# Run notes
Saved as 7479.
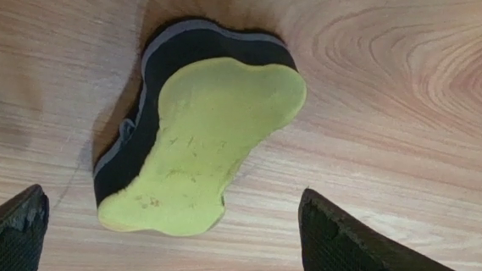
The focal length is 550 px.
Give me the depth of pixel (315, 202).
Approx. 13.8 cm

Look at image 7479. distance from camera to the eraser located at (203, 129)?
Approx. 13.7 cm

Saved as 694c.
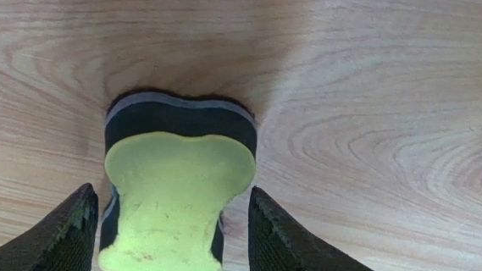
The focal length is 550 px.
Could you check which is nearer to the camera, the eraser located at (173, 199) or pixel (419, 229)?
The eraser located at (173, 199)

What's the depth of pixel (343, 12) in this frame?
Approx. 12.5 cm

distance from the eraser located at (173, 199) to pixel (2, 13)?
Approx. 6.3 cm

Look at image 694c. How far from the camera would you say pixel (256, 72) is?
Approx. 13.7 cm

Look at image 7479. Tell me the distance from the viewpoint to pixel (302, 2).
Approx. 13.8 cm

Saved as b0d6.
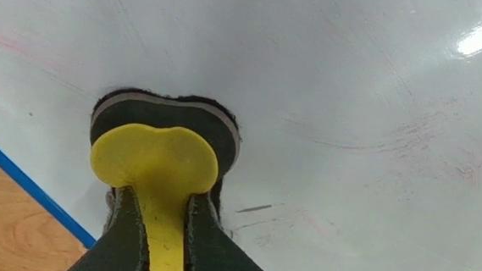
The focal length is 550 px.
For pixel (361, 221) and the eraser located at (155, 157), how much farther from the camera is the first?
Approx. 2.7 cm

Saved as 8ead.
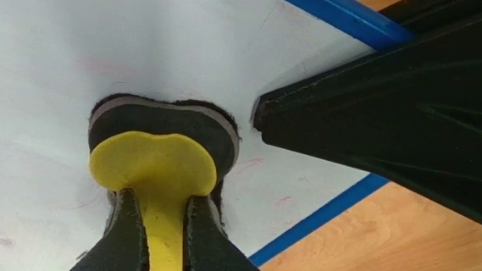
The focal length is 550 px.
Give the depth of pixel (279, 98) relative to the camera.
Approx. 12.9 cm

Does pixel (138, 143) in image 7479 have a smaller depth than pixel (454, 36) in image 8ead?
No

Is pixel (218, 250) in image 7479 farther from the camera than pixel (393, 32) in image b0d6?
Yes

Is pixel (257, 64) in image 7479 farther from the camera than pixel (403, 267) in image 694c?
No

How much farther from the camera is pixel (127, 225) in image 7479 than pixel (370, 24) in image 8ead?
5.0 cm

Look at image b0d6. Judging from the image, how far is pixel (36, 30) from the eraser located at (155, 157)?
Approx. 4.6 cm

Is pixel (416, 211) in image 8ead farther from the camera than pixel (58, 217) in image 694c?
Yes

